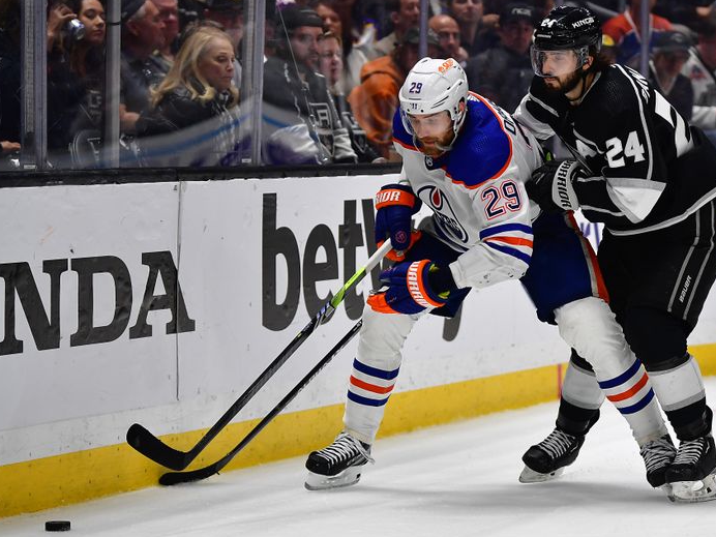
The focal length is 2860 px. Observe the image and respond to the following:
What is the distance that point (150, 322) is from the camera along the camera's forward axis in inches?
316

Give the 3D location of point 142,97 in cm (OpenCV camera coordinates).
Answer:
(-64, -50, 846)

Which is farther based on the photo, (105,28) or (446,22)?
(446,22)

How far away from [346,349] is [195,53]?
4.04 feet

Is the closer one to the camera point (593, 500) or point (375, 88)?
point (593, 500)

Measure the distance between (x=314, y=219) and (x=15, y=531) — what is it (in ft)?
7.93

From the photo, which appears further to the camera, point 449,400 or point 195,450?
point 449,400

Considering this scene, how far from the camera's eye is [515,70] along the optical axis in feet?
37.0

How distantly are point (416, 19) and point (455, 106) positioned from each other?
3.44m

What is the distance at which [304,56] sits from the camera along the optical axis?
31.7 feet

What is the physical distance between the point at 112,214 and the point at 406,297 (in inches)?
38.0

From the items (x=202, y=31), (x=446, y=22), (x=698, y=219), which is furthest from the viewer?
(x=446, y=22)

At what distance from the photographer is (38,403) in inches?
292

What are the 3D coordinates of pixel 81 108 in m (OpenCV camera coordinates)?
(-0.78, -0.45, 8.06)

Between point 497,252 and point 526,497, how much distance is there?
949mm

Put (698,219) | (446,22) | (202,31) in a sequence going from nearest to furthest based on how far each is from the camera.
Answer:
(698,219), (202,31), (446,22)

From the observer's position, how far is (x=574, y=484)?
8.04 metres

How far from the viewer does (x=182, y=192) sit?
26.9ft

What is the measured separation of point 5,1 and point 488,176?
140 centimetres

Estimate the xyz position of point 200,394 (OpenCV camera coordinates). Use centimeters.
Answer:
(-46, 37, 839)

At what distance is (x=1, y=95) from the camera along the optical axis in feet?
24.9

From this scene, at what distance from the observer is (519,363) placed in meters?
10.9

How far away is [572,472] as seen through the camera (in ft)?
27.5
